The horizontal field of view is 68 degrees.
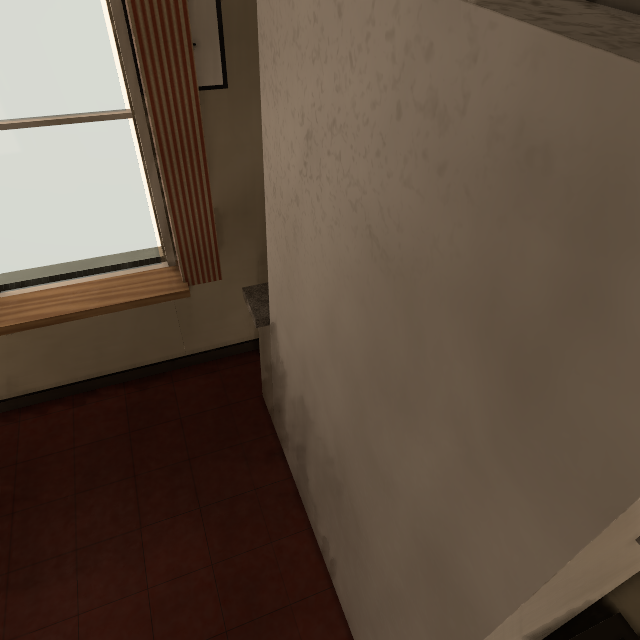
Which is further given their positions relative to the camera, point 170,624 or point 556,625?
point 170,624

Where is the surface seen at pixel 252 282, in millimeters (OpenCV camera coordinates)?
(-421, -234, 2939)

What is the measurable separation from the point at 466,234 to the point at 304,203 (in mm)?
757

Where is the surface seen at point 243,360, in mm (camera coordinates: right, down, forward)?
(-527, 279, 3249)

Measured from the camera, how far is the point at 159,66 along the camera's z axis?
173.7 cm

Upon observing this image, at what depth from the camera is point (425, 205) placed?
788mm

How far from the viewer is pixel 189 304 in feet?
9.418

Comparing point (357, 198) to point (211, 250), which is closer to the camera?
point (357, 198)

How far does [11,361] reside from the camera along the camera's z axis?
105.16 inches

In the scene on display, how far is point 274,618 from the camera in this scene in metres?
2.137

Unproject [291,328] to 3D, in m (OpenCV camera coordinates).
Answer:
(-0.114, 0.034, 1.881)

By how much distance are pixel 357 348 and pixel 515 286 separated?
641 mm

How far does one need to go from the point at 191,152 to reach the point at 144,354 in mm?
1489

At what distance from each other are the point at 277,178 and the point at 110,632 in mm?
2064

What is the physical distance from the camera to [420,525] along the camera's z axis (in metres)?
1.109

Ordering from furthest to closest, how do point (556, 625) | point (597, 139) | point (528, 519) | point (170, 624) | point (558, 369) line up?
1. point (170, 624)
2. point (556, 625)
3. point (528, 519)
4. point (558, 369)
5. point (597, 139)

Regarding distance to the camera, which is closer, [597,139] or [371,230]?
[597,139]

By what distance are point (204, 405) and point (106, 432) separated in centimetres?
58.0

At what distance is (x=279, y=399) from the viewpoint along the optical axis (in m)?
2.496

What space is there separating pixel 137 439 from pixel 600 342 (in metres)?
2.724

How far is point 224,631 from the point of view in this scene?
2.093m

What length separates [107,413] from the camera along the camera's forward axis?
9.483 feet

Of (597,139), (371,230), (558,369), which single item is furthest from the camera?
(371,230)
